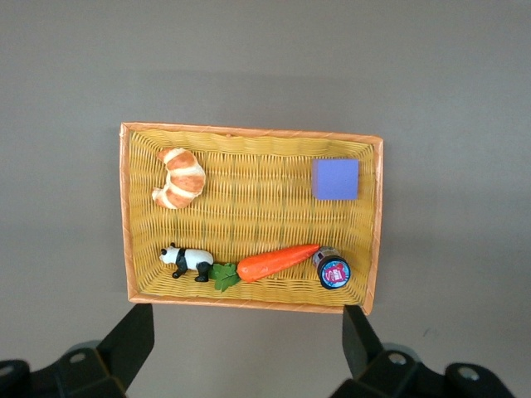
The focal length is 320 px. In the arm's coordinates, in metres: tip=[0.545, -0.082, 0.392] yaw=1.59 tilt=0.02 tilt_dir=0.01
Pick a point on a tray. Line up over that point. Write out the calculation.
Tray: pixel (257, 206)
Spot straight below the gripper: (262, 213)
Offset right in the image ≈ -0.008 m
Offset up in the image ≈ 0.012 m
Image right, in the arm's axes = (cos(yaw), sin(yaw)) = (cos(1.59), sin(1.59)) = (-0.019, 1.000)
Image up, in the arm's axes = (-sin(yaw), cos(yaw)) = (-1.000, -0.019)
Move = offset right * image right + offset up * image up = -0.008 * (-0.019, 1.000) + 0.012 * (-1.000, -0.019) = (-0.012, -0.008) m
New position = tip + move = (0.545, -0.082) + (-0.012, -0.008) = (0.533, -0.090) m
Distance to move = sqrt((-0.012)^2 + (-0.008)^2) = 0.014 m
Already lined up (within 0.02 m)? 0.014 < 0.02, so yes
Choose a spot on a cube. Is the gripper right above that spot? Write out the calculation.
Cube: pixel (334, 176)
Spot straight below the gripper: (262, 213)
Offset right in the image ≈ 0.110 m
Offset up in the image ≈ 0.065 m
Image right, in the arm's axes = (cos(yaw), sin(yaw)) = (cos(1.59), sin(1.59)) = (-0.019, 1.000)
Image up, in the arm's axes = (-sin(yaw), cos(yaw)) = (-1.000, -0.019)
Move = offset right * image right + offset up * image up = 0.110 * (-0.019, 1.000) + 0.065 * (-1.000, -0.019) = (-0.067, 0.109) m
New position = tip + move = (0.545, -0.082) + (-0.067, 0.109) = (0.478, 0.027) m
Distance to move = sqrt((-0.067)^2 + 0.109^2) = 0.128 m
Lined up (within 0.02 m)? 0.128 >= 0.02, so no
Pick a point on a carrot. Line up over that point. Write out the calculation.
Carrot: pixel (260, 265)
Spot straight below the gripper: (262, 213)
Offset right in the image ≈ -0.004 m
Offset up in the image ≈ -0.082 m
Image right, in the arm's axes = (cos(yaw), sin(yaw)) = (cos(1.59), sin(1.59)) = (-0.019, 1.000)
Image up, in the arm's axes = (-sin(yaw), cos(yaw)) = (-1.000, -0.019)
Move = offset right * image right + offset up * image up = -0.004 * (-0.019, 1.000) + (-0.082) * (-1.000, -0.019) = (0.082, -0.002) m
New position = tip + move = (0.545, -0.082) + (0.082, -0.002) = (0.627, -0.084) m
Distance to move = sqrt(0.082^2 + (-0.002)^2) = 0.082 m
Already lined up (within 0.02 m)? 0.082 >= 0.02, so no
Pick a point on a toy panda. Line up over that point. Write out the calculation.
Toy panda: pixel (187, 259)
Spot straight below the gripper: (262, 213)
Offset right in the image ≈ -0.125 m
Offset up in the image ≈ -0.070 m
Image right, in the arm's axes = (cos(yaw), sin(yaw)) = (cos(1.59), sin(1.59)) = (-0.019, 1.000)
Image up, in the arm's axes = (-sin(yaw), cos(yaw)) = (-1.000, -0.019)
Move = offset right * image right + offset up * image up = -0.125 * (-0.019, 1.000) + (-0.070) * (-1.000, -0.019) = (0.072, -0.124) m
New position = tip + move = (0.545, -0.082) + (0.072, -0.124) = (0.617, -0.206) m
Distance to move = sqrt(0.072^2 + (-0.124)^2) = 0.143 m
Already lined up (within 0.02 m)? 0.143 >= 0.02, so no
